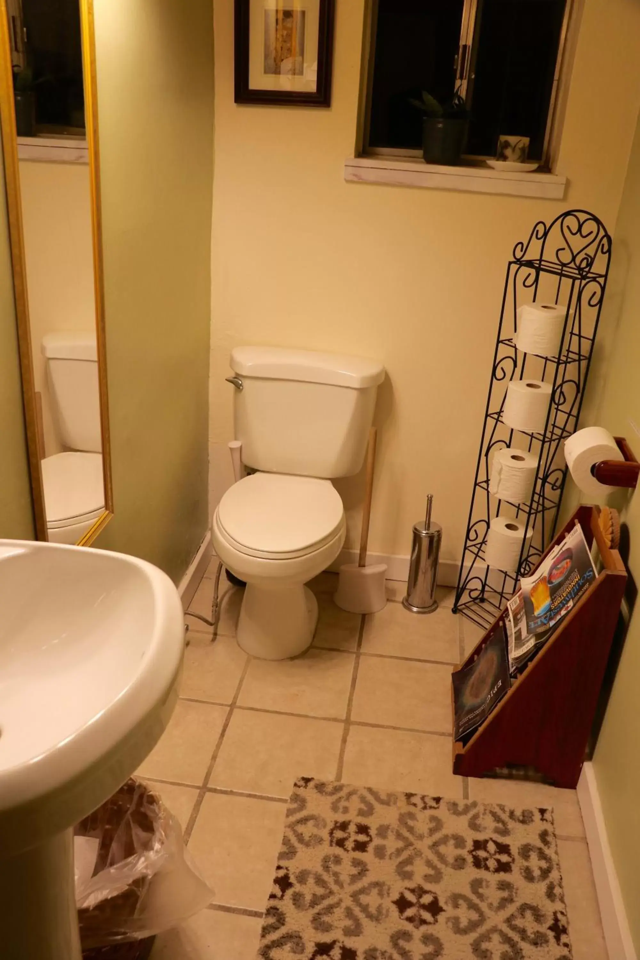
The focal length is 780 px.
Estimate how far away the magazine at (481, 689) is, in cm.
201.8
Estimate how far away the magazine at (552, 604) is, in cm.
188.4
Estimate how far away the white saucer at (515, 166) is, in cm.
226.6
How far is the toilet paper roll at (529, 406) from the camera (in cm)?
218.4
